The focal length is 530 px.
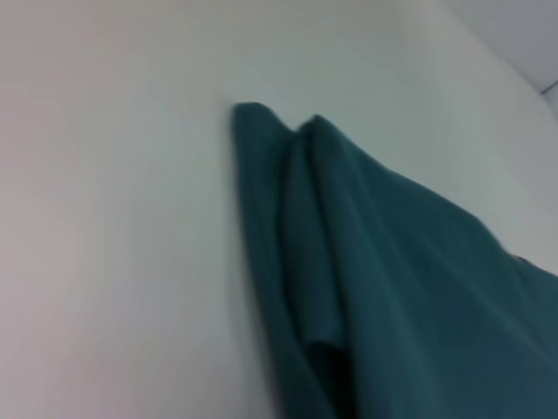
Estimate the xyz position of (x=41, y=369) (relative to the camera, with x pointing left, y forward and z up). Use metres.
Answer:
(0.071, 0.165, -0.048)

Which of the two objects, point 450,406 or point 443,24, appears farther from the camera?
point 443,24

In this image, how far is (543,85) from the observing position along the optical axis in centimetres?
115.1

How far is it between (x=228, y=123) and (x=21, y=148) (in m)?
0.123

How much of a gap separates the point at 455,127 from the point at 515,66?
0.633 m

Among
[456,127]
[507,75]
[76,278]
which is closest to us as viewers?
[76,278]

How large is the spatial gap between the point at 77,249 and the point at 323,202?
0.127 metres

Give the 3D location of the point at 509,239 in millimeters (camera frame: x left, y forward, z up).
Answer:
(-222, 503, -25)

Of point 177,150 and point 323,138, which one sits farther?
point 323,138

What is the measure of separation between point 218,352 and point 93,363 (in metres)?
0.052

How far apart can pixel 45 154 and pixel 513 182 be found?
0.561m

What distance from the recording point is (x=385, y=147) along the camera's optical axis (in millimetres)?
427

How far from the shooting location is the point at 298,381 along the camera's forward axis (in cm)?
22.2

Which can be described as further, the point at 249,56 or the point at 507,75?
the point at 507,75

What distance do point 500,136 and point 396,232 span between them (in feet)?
1.441

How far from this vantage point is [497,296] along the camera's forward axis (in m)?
0.402

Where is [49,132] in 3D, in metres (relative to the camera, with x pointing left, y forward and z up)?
(0.089, 0.214, 0.032)

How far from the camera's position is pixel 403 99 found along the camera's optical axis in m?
0.522

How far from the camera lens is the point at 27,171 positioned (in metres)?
0.198

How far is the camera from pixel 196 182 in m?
0.255

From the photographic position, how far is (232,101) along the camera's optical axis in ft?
1.026

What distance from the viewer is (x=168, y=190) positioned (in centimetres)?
24.0

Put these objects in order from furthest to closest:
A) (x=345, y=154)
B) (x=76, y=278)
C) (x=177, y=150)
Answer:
(x=345, y=154) > (x=177, y=150) > (x=76, y=278)
